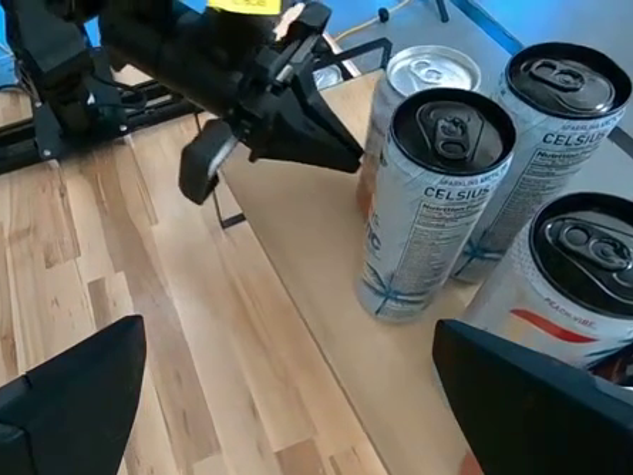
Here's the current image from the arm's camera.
With x counting up from the image's left edge, would assigning the silver can at <445, 151>'s x to the white can at <592, 282> by mistake give an x that is too large or too small?
[1] too large
[2] too small
[2]
Which should a helper touch first if told to work through the objects from right to left in this photo, the silver can at <445, 151> or the white can at <592, 282>?
[1] the white can
[2] the silver can
[1]
